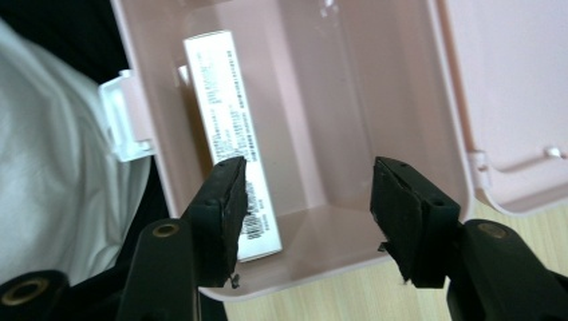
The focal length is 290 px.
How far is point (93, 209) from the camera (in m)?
0.29
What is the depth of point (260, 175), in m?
0.18
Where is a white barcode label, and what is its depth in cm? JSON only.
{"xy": [209, 48], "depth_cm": 17.6}
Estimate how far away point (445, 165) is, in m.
0.17
